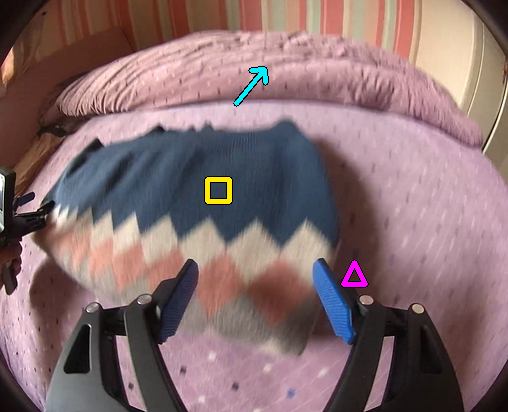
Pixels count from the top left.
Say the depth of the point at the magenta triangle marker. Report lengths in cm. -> 18.5 cm.
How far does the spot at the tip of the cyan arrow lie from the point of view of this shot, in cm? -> 37.6 cm.
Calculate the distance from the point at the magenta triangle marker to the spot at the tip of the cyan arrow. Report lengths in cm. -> 45.0 cm.
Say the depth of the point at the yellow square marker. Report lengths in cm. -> 21.2 cm.
